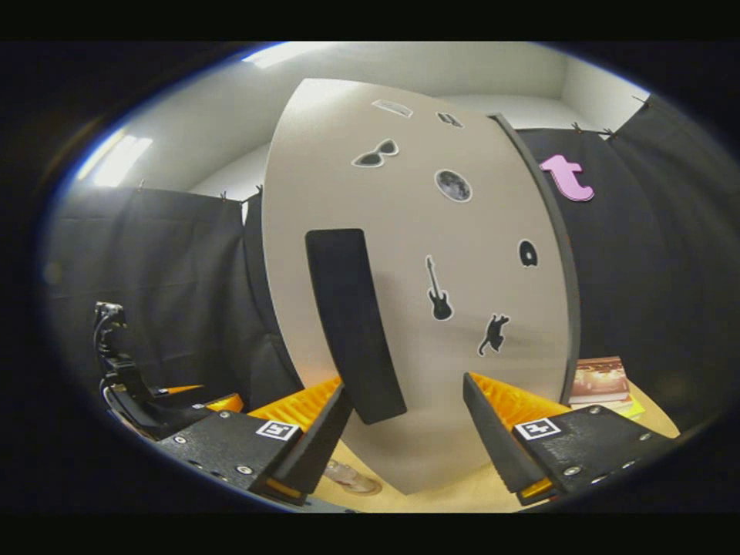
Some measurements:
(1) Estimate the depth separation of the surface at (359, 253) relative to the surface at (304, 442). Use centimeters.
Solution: Roughly 7.1 cm.
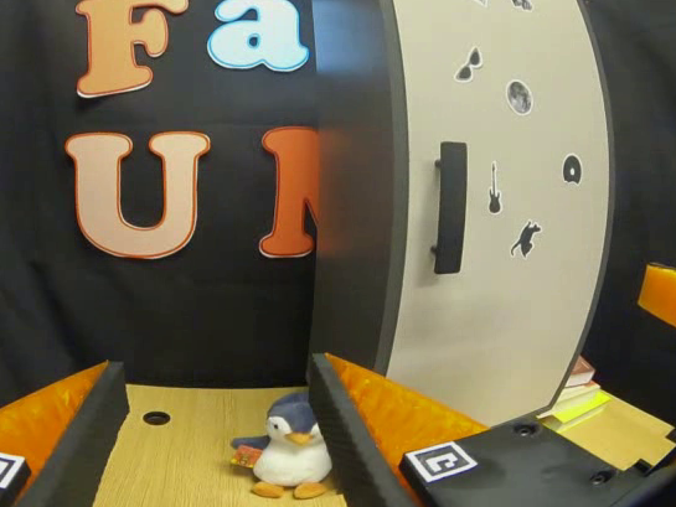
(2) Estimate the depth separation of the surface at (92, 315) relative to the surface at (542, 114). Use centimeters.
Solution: Roughly 37.3 cm.
